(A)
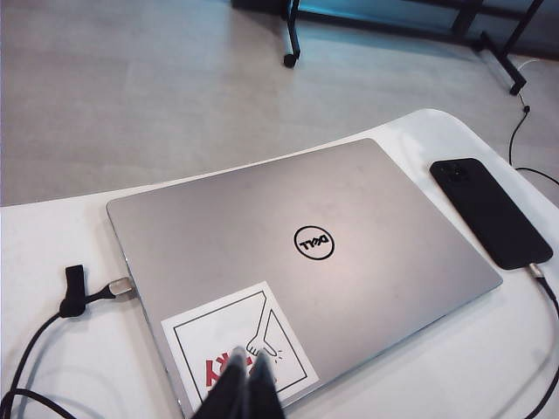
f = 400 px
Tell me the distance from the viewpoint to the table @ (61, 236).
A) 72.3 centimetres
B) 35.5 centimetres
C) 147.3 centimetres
B)
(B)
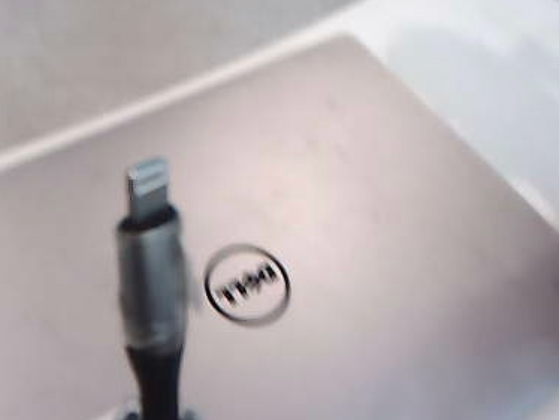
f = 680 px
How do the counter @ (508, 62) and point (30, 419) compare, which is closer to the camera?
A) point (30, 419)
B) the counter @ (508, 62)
A)
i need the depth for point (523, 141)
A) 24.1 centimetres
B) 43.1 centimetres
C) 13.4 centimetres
B)
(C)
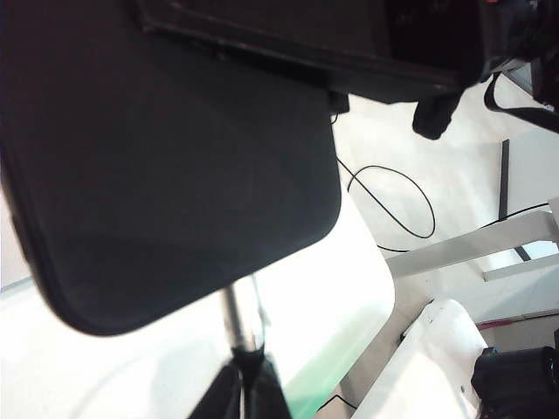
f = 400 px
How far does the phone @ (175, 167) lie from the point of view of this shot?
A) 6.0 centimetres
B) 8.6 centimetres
B)
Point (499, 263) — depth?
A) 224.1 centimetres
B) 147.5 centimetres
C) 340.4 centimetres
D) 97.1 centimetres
A)
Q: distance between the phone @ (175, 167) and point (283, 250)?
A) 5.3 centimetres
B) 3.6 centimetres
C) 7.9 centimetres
B)
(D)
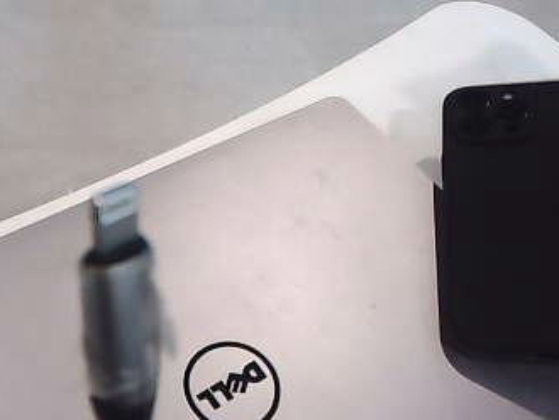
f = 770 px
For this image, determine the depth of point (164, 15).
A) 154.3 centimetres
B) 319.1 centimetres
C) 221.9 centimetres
A)
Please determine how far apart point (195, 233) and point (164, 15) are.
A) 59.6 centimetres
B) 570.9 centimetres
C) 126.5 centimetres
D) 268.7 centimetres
C)
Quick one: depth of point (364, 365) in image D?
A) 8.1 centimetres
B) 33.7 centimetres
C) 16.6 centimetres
B)
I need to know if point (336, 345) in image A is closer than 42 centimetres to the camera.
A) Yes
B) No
A)
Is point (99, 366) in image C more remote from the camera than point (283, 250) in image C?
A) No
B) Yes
B)
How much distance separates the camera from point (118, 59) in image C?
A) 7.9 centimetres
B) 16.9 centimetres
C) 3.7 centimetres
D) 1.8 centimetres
A)
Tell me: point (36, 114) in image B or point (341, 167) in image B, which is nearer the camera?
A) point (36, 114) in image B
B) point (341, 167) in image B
B)
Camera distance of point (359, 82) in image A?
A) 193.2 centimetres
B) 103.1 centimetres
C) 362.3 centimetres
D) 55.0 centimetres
A)
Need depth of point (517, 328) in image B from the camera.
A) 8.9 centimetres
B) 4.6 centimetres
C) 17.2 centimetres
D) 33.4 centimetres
D)
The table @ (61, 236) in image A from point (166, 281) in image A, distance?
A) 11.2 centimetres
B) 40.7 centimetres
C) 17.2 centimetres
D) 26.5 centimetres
A)
